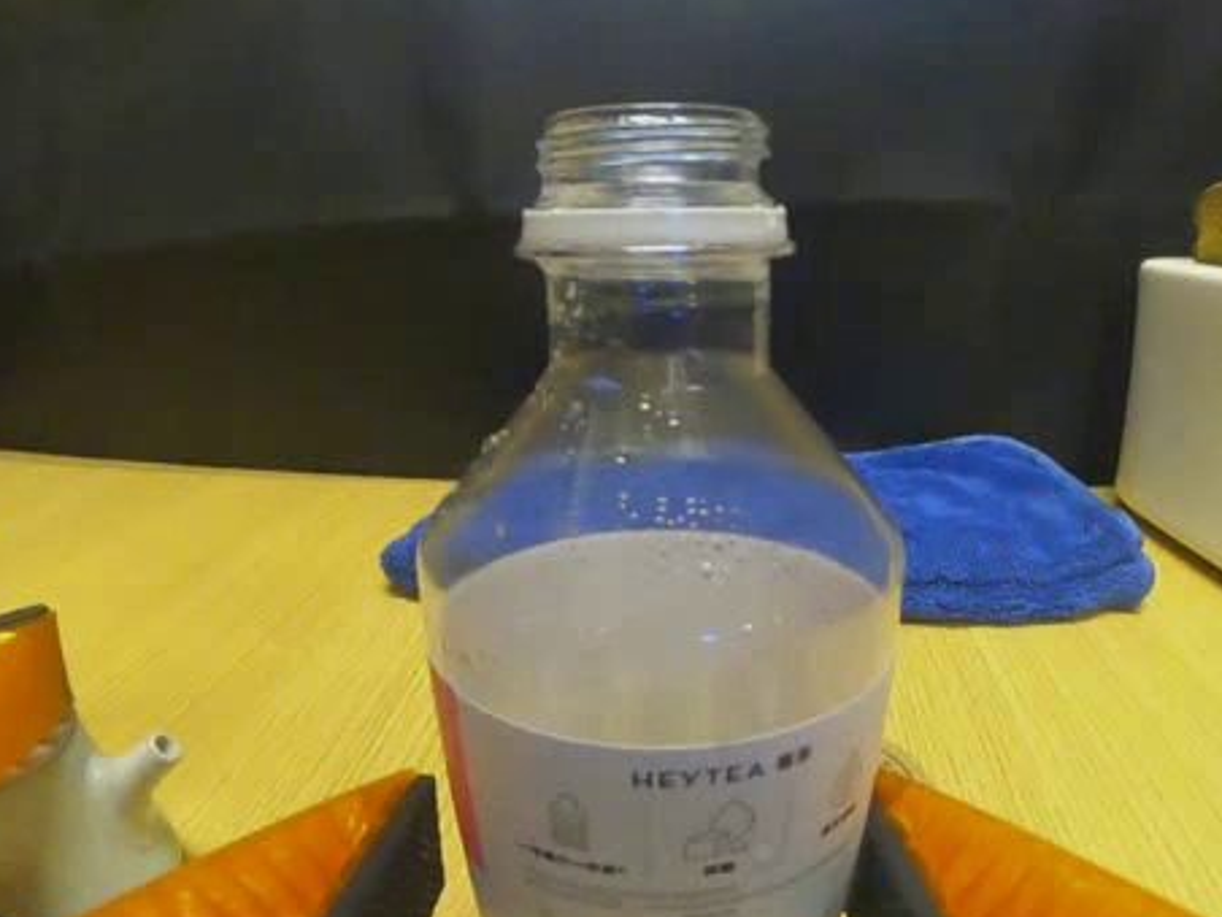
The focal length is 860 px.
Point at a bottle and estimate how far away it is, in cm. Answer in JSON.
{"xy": [663, 542], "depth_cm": 9.5}
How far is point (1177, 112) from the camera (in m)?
0.413
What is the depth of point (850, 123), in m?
0.432
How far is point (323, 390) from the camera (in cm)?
51.8
